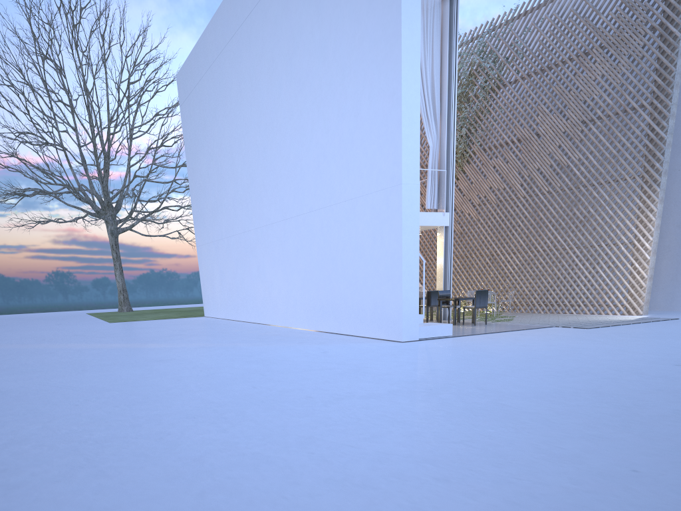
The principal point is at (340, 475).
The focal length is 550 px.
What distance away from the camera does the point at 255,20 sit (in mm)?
6871

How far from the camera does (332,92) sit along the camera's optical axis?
18.4 feet

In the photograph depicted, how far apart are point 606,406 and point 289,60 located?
6126 mm

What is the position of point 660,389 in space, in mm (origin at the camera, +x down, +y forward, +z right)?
(-439, 2795, 1636)

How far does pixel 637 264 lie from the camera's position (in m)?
7.11

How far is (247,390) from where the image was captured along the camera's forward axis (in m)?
3.24

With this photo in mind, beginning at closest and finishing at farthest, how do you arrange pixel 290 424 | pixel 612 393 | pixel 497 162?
pixel 290 424 → pixel 612 393 → pixel 497 162

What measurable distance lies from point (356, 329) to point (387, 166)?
164 cm

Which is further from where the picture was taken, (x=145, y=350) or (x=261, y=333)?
(x=261, y=333)

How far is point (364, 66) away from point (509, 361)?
3328 mm

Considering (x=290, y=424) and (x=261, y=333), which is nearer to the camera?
(x=290, y=424)

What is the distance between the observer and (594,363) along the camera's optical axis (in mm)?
3665

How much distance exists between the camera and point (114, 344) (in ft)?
21.2

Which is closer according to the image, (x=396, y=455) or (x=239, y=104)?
(x=396, y=455)

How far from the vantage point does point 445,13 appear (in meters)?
6.60

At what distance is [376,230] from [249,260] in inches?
154

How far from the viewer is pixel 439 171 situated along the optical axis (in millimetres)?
7216

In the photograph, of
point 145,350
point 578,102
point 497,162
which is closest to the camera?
point 145,350

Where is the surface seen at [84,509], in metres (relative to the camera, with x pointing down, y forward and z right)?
(0.10, 1.57, -0.73)

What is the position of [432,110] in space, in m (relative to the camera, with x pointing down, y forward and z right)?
(-4.66, 6.98, 1.18)

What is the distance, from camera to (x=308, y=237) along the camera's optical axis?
264 inches

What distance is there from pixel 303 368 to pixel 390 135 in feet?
8.36

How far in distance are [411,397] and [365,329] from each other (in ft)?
10.8
